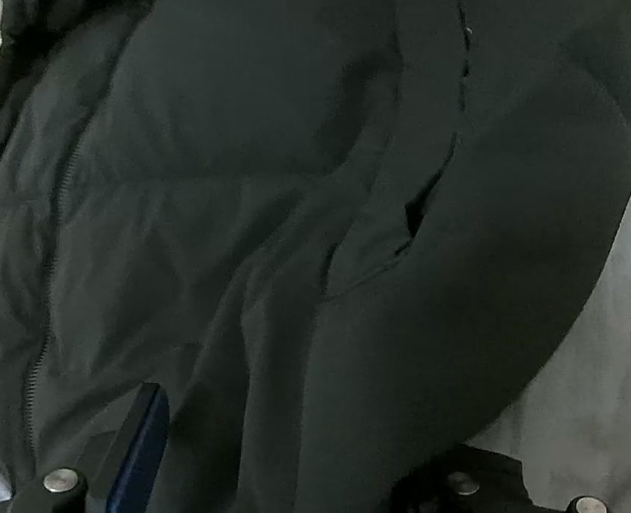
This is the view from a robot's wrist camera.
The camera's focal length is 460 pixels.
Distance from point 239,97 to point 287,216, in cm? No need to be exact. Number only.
5

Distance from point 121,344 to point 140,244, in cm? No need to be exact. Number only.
4

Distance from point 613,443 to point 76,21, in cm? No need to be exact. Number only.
44

